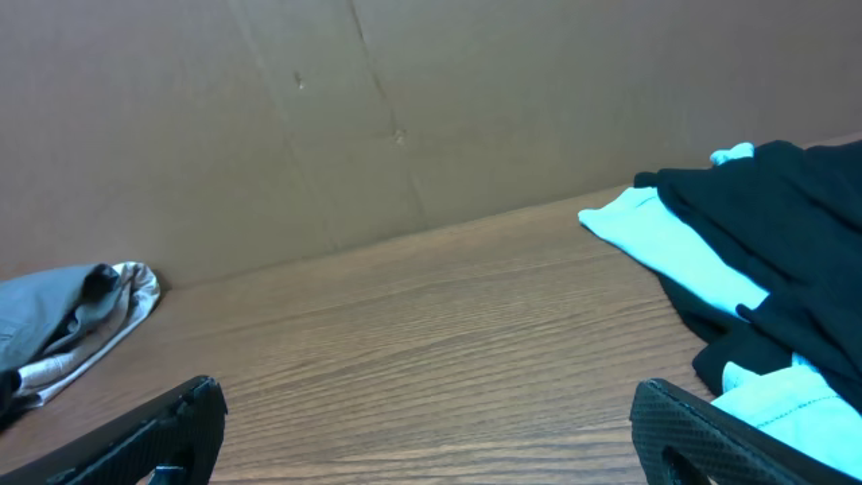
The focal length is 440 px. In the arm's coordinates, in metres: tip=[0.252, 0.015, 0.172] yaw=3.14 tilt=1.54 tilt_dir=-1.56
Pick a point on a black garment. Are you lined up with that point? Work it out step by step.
Black garment: pixel (771, 206)
Spot straight below the gripper: below the image
Gap right in the image ≈ 0.284 m
Gap up in the image ≈ 0.307 m
Image right, in the arm's axes = (cos(yaw), sin(yaw)) = (cos(3.14), sin(3.14)) = (-1.000, 0.002)
Image up, in the arm's axes = (-sin(yaw), cos(yaw)) = (-0.002, -1.000)
Move = gap right × image right + gap up × image up = 0.284 × (-1.000, 0.002) + 0.307 × (-0.002, -1.000) = (-0.285, -0.306) m
Target = tip + move = (0.252, 0.015) + (-0.285, -0.306) = (-0.033, -0.291) m
Length of the move = √((-0.285)² + (-0.306)²) = 0.418 m
Lined up (within 0.02 m)? 0.418 ≥ 0.02, so no
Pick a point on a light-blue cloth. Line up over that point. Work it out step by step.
Light-blue cloth: pixel (785, 402)
Spot straight below the gripper: below the image
Gap right in the image ≈ 0.156 m
Gap up in the image ≈ 0.103 m
Image right, in the arm's axes = (cos(yaw), sin(yaw)) = (cos(3.14), sin(3.14)) = (-1.000, 0.002)
Image up, in the arm's axes = (-sin(yaw), cos(yaw)) = (-0.002, -1.000)
Move = gap right × image right + gap up × image up = 0.156 × (-1.000, 0.002) + 0.103 × (-0.002, -1.000) = (-0.156, -0.103) m
Target = tip + move = (0.252, 0.015) + (-0.156, -0.103) = (0.096, -0.088) m
Length of the move = √((-0.156)² + (-0.103)²) = 0.187 m
Lined up already (within 0.02 m)? 0.187 ≥ 0.02, so no
